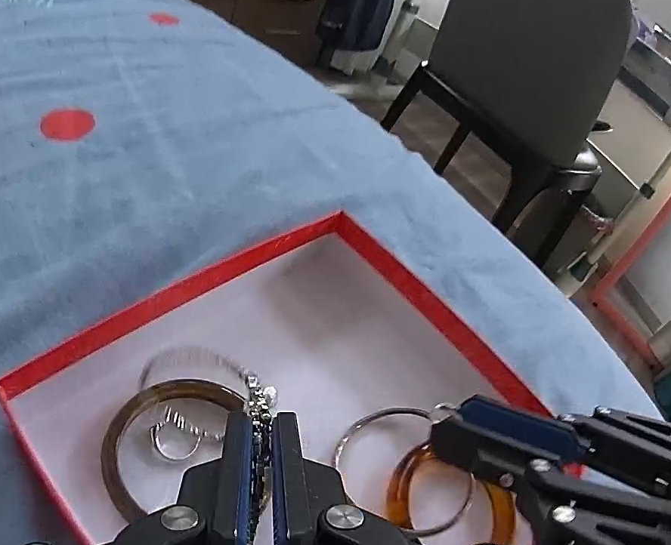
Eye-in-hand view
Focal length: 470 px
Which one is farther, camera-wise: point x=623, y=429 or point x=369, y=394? point x=369, y=394
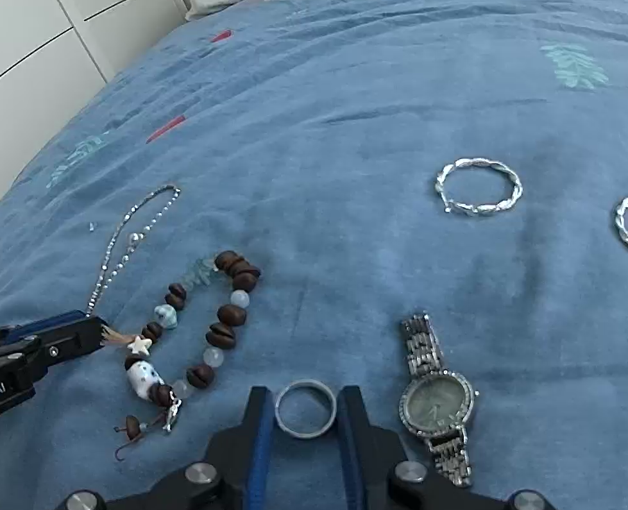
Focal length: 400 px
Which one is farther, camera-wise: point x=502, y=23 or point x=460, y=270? point x=502, y=23
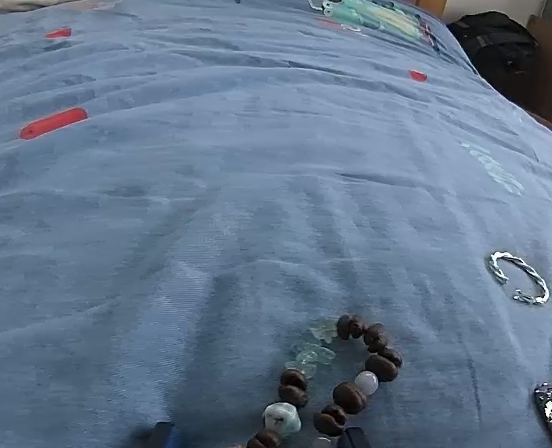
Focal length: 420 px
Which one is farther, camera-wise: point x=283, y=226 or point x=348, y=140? point x=348, y=140
